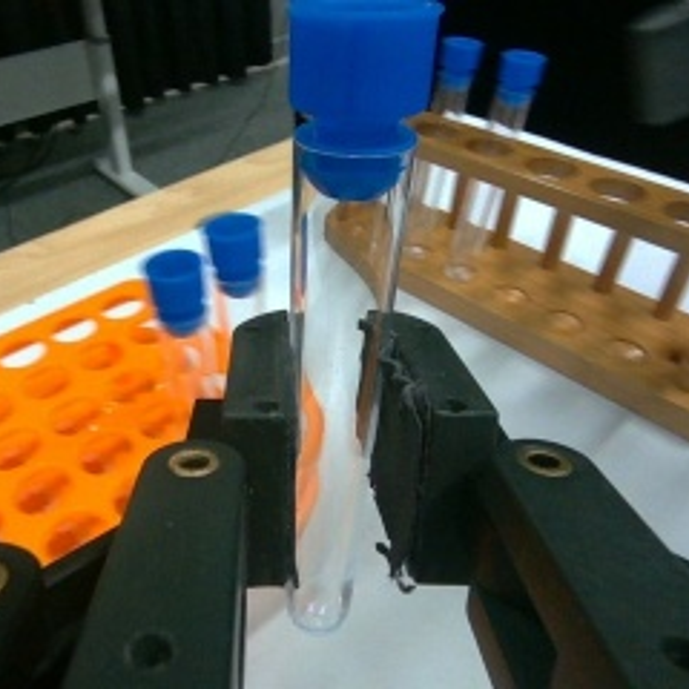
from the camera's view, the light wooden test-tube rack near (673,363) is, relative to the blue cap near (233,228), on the right.
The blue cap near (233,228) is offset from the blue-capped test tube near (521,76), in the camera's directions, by 5 inches left, 3 inches down and 4 inches back.
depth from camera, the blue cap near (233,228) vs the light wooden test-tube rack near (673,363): closer
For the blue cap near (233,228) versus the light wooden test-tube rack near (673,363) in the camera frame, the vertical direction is up.
